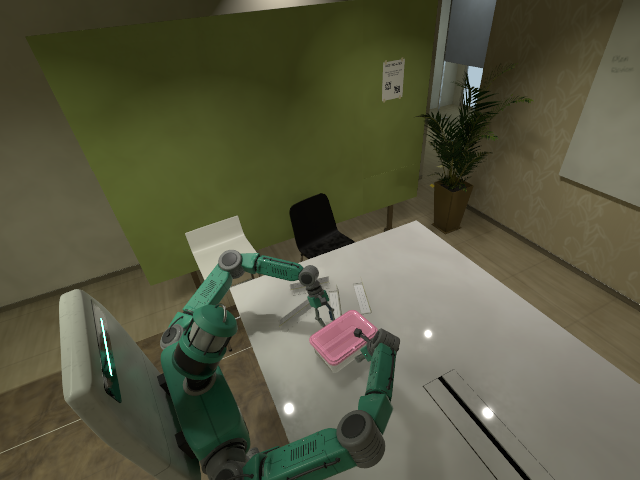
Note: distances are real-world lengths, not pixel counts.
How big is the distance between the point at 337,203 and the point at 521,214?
185.2 centimetres

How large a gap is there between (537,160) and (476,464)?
9.487 feet

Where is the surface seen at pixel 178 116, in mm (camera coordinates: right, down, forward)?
(-949, -828, 2316)

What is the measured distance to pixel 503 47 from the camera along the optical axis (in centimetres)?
307.6

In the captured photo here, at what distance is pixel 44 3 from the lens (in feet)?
7.66

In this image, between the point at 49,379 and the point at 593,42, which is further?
the point at 49,379

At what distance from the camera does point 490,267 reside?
10.702ft

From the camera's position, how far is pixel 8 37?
2.34 meters

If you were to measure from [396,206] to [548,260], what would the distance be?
1675 millimetres

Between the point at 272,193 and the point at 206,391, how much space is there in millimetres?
2077

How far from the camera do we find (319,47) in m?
2.48

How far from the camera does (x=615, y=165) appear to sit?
2.55 meters

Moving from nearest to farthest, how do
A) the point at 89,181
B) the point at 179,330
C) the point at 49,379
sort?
the point at 179,330 → the point at 49,379 → the point at 89,181

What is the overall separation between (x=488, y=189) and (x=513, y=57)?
1.27 metres

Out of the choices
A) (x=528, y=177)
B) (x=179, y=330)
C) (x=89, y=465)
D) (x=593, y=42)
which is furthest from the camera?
(x=528, y=177)

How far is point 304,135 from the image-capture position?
2788 millimetres

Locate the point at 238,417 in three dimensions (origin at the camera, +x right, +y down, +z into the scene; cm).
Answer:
(-23.1, 50.2, 97.7)

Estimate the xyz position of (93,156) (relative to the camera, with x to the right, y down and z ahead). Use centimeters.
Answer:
(-145.6, -53.7, 222.0)

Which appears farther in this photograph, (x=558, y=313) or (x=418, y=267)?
(x=558, y=313)

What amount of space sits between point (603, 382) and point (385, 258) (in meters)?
1.02

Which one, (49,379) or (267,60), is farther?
(49,379)

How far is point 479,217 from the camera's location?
3929 millimetres

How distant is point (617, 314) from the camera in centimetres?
273.2
